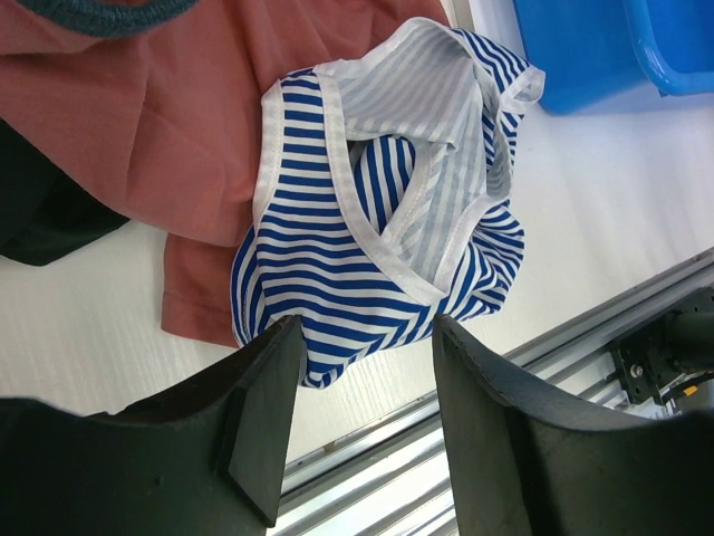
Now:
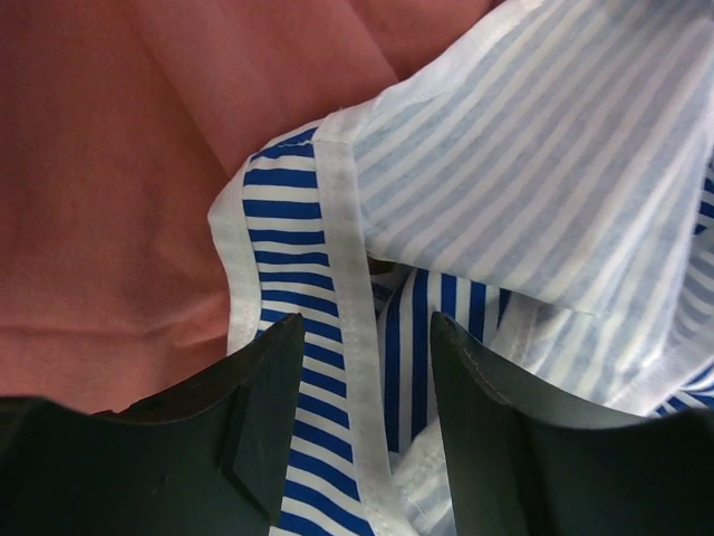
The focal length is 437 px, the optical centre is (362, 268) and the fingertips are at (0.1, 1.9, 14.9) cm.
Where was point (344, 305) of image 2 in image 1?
[333, 161]
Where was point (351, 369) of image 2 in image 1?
[341, 197]
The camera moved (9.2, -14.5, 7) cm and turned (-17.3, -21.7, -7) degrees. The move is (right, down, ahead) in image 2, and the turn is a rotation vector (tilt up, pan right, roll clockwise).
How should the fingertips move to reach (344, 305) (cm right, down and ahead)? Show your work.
In image 1: (333, 161)
Lens distortion: small
Corrected for the turn = (333, 161) rotated by (17.3, 21.7, 7) degrees = (538, 0)
Shift in y = 0 − 305 = -305 px
Pixels from centre = 0 − 268 = -268 px
Depth = (focal length × move down − pixels from centre × move ahead) / shift = (437 × (-14.5) − (-268) × 7) / (-305) = (-6336.5 − (-1876)) / (-305) = -4460.5 / (-305) = 14.6 cm
Right of the camera = (x − centre x) × depth / focal length = (344 − 362) × 14.6 / 437 = -0.6 cm
Down from the camera = (y − centre y) × depth / focal length = (305 − 268) × 14.6 / 437 = 1.2 cm
From the fingertips = (right, down, depth) − fingertips = (-0.6, 1.2, 14.6) − (0.1, 1.9, 14.9) = (-0.7, -0.7, -0.3) cm
Between the fingers? yes
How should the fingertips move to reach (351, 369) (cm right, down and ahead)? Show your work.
In image 1: (341, 197)
Lens distortion: small
Corrected for the turn = (341, 197) rotated by (17.3, 21.7, 7) degrees = (540, 48)
Shift in y = 48 − 369 = -321 px
Pixels from centre = 48 − 268 = -220 px
Depth = (focal length × move down − pixels from centre × move ahead) / shift = (437 × (-14.5) − (-220) × 7) / (-321) = (-6336.5 − (-1540)) / (-321) = -4796.5 / (-321) = 14.9 cm
Right of the camera = (x − centre x) × depth / focal length = (351 − 362) × 14.9 / 437 = -0.4 cm
Down from the camera = (y − centre y) × depth / focal length = (369 − 268) × 14.9 / 437 = 3.4 cm
From the fingertips = (right, down, depth) − fingertips = (-0.4, 3.4, 14.9) − (0.1, 1.9, 14.9) = (-0.5, 1.5, 0.0) cm
Between the fingers? maybe
